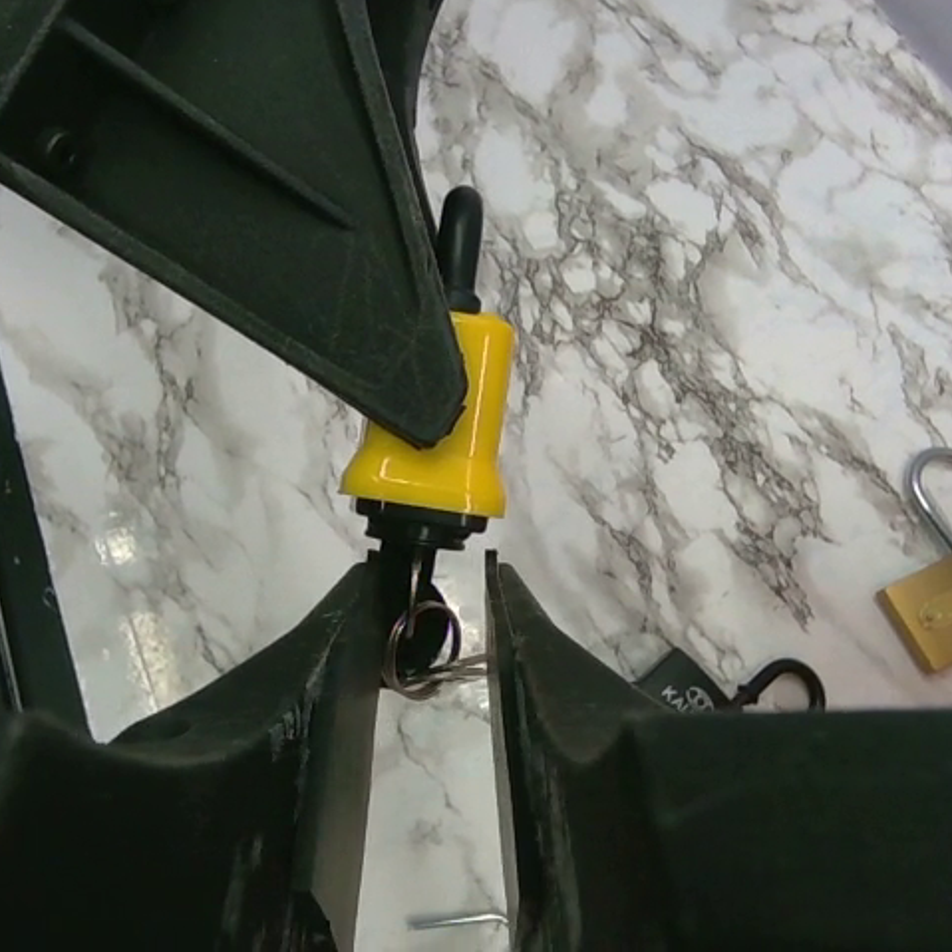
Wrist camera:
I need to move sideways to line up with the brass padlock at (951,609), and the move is 276 mm right.
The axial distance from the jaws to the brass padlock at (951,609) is 137 mm.
